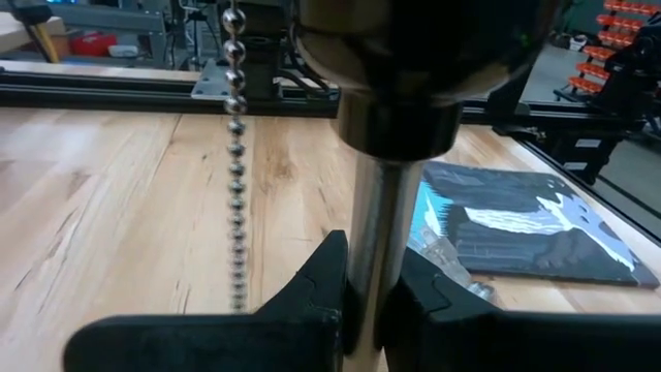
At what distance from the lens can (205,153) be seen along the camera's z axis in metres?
0.343

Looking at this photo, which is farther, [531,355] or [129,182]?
[129,182]

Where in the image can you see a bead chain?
(237,186)

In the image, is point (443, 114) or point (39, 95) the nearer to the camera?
point (443, 114)

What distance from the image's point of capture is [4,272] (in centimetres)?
20.7

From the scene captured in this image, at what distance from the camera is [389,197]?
0.065 meters

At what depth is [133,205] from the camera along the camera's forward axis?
0.881ft

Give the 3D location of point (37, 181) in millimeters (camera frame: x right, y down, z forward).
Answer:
(-246, -6, 275)

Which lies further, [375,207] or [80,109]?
[80,109]

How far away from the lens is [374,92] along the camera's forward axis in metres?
0.054

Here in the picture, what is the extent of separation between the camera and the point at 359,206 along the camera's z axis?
0.068 metres

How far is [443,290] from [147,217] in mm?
257

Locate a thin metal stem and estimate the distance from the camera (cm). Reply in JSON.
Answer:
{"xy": [377, 248], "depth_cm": 6.9}

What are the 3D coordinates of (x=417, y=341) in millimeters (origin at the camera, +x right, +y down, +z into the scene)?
(16, 29, 63)

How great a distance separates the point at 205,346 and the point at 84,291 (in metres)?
0.225

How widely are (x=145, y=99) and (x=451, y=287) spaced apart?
44.4 cm

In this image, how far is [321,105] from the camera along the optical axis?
450 millimetres

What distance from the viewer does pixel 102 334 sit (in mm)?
35
